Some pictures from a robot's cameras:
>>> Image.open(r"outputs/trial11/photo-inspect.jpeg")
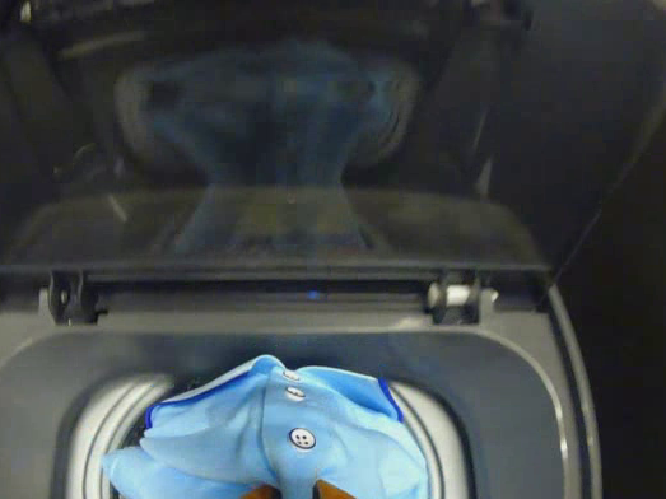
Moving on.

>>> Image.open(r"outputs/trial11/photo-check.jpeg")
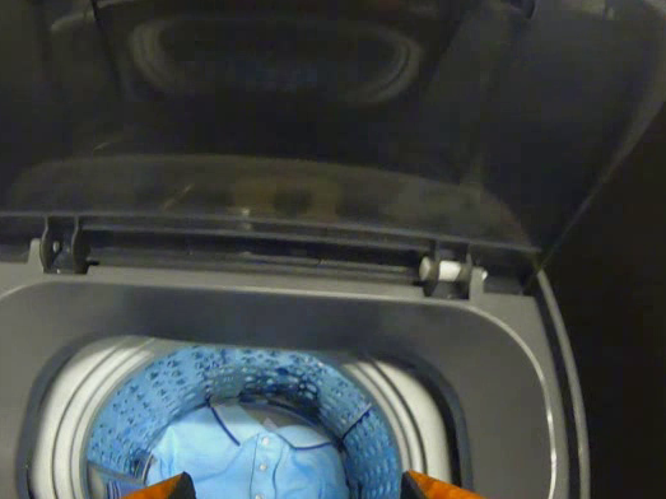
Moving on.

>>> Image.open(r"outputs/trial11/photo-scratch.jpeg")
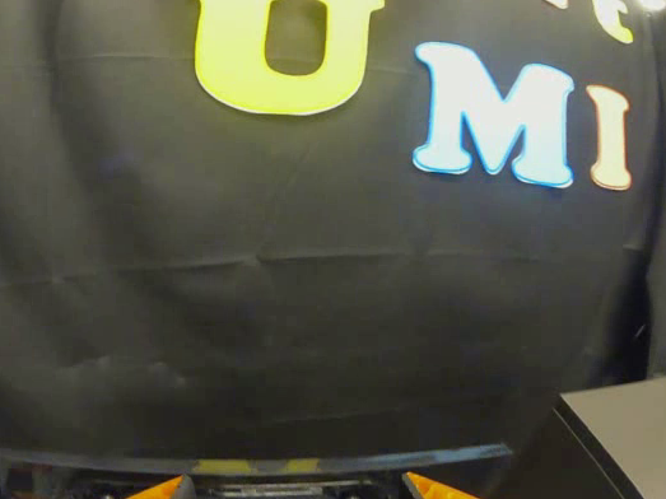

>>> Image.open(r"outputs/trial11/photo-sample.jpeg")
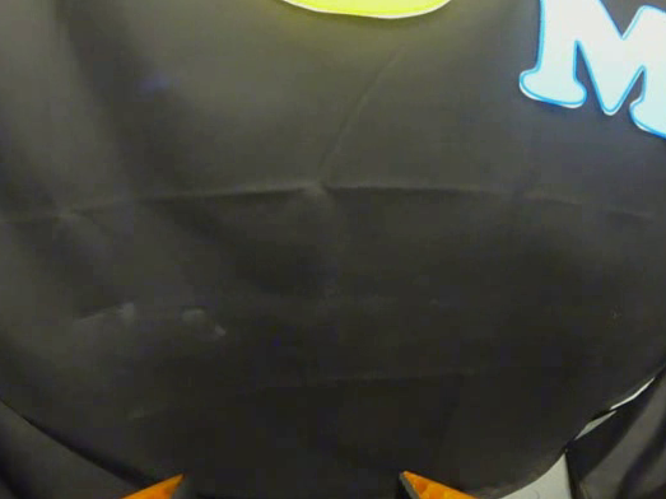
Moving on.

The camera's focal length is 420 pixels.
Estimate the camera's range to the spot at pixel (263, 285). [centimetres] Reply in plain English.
Roughly 60.9 cm from the viewpoint.
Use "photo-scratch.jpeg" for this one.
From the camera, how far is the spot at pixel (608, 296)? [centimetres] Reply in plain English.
Around 92.5 cm.
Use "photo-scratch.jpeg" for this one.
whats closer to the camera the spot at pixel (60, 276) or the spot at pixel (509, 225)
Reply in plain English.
The spot at pixel (60, 276) is nearer.
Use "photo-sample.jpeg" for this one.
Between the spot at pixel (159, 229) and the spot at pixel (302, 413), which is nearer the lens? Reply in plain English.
The spot at pixel (159, 229) is nearer the lens.
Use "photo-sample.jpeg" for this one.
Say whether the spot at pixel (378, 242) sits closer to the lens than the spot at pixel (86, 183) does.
Nope
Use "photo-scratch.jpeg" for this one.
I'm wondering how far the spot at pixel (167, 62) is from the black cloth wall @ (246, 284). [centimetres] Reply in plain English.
~45.7 cm
